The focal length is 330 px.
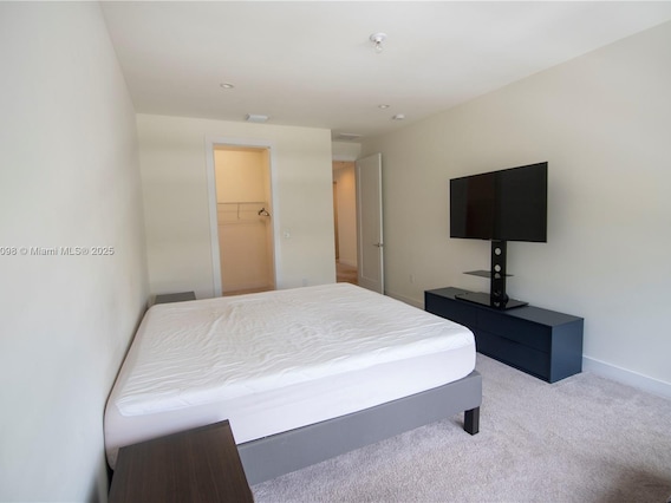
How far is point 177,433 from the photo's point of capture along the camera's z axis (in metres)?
1.27

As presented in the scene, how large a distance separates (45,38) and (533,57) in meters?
3.17

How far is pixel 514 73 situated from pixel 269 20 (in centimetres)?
227

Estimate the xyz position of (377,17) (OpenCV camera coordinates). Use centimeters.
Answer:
(27, -147, 206)

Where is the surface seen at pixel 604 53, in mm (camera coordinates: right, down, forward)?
(2103, -1546, 2535)

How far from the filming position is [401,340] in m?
1.87

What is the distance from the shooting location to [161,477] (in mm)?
1044

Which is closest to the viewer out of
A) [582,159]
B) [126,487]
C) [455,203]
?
[126,487]

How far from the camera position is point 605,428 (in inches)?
80.7

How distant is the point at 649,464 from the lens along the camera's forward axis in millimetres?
1747

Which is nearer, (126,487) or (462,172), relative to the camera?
(126,487)

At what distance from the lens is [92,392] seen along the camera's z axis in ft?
4.00

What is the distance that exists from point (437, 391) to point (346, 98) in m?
2.97

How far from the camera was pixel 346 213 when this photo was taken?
8.34 metres

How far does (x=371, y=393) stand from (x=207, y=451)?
0.83 m

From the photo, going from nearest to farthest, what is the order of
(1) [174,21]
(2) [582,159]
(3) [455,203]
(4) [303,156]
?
(1) [174,21]
(2) [582,159]
(3) [455,203]
(4) [303,156]

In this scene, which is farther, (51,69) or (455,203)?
(455,203)

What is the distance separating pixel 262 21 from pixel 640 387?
377 centimetres

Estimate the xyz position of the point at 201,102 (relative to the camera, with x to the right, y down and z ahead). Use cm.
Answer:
(-142, -159, 352)

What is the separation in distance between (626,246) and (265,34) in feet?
10.2

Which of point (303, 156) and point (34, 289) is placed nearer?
point (34, 289)

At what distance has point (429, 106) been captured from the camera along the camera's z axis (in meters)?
3.90

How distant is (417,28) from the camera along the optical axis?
7.21 feet
